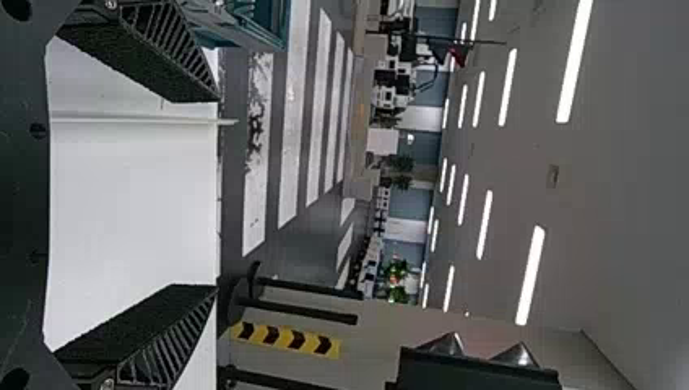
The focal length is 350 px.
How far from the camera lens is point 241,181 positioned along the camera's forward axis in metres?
2.403

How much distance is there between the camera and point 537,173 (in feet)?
13.809

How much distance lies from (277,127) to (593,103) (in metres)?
2.815

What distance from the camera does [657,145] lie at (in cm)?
229.4

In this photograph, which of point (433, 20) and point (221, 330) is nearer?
point (221, 330)

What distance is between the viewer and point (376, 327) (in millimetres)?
2706

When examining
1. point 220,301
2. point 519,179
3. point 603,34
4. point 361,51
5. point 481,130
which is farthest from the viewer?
point 481,130

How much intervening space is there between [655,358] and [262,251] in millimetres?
2732

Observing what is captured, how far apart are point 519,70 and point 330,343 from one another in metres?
5.051

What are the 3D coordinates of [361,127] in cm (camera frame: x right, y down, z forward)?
(34.5, -135.3, 725.0)

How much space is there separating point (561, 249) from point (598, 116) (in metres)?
1.267

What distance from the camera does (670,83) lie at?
2259 mm

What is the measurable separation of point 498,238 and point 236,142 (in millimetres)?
4483

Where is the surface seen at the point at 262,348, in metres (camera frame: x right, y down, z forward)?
(-0.581, 1.098, 2.480)

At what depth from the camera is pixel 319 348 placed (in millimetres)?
2408

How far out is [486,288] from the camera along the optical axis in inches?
220.67

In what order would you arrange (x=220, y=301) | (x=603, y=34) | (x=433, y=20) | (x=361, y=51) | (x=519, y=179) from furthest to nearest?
(x=433, y=20)
(x=361, y=51)
(x=519, y=179)
(x=603, y=34)
(x=220, y=301)

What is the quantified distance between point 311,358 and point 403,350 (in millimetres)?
984

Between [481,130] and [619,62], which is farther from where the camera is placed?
[481,130]

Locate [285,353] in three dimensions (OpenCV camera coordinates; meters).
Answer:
(-0.415, 1.119, 2.449)

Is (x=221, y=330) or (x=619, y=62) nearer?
(x=221, y=330)

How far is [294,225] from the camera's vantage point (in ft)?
12.415

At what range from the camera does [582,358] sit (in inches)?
98.39
